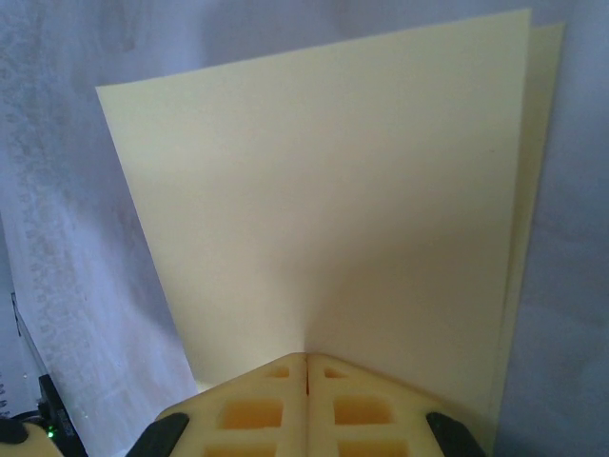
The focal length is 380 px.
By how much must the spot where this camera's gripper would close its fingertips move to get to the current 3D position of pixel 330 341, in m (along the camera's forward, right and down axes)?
(-0.006, 0.005, -0.010)

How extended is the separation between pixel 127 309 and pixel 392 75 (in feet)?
0.60

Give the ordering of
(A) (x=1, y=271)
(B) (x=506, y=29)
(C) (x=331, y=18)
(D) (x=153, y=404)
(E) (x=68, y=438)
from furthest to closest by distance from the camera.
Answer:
(A) (x=1, y=271), (E) (x=68, y=438), (D) (x=153, y=404), (C) (x=331, y=18), (B) (x=506, y=29)

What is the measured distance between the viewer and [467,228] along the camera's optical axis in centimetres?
6.0

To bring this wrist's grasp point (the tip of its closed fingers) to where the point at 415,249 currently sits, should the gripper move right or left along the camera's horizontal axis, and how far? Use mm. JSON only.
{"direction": "right", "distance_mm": 19}

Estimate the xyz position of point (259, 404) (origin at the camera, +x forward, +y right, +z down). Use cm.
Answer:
(7.1, -0.9, 3.3)

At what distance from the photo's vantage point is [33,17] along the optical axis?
225 millimetres

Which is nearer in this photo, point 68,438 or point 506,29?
point 506,29

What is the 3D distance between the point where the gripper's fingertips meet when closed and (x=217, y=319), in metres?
0.04

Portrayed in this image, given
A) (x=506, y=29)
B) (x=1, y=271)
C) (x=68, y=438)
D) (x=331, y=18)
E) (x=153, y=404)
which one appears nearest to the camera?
(x=506, y=29)

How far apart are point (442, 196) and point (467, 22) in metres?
0.03

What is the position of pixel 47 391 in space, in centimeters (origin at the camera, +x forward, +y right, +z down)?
(44.2, -30.8, 19.0)

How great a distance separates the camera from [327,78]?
0.07 m

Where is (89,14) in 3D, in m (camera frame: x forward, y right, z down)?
(0.161, -0.094, -0.095)

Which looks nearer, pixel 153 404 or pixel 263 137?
pixel 263 137

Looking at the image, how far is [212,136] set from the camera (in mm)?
97

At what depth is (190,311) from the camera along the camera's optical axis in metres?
0.13

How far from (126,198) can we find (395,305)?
0.460 ft

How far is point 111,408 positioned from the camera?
0.26 metres

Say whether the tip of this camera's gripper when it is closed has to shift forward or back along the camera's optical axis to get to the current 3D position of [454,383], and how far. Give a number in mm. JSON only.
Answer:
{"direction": "back", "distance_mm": 26}

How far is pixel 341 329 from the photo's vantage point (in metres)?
0.08

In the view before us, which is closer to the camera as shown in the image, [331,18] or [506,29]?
[506,29]

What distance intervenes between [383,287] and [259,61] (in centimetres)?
5.5

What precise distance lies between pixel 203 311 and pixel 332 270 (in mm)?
60

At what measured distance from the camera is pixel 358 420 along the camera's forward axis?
73mm

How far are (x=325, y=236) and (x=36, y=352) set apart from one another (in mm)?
579

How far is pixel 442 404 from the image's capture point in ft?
0.23
